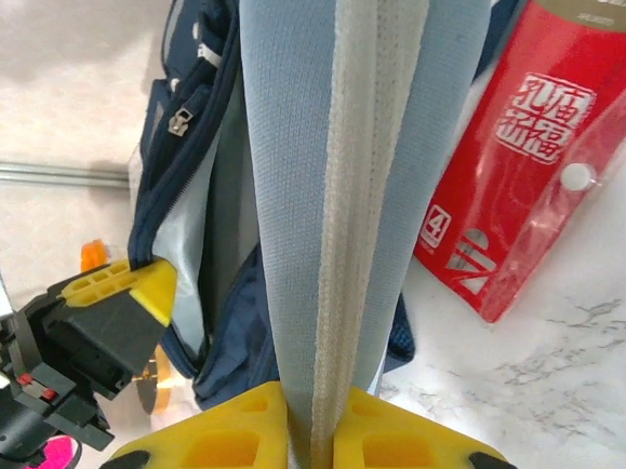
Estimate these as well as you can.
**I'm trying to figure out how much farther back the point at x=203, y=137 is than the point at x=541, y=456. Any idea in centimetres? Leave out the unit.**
6.3

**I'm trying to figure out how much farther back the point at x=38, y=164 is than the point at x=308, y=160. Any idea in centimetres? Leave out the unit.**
77.1

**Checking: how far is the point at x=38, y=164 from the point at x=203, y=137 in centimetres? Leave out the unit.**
75.1

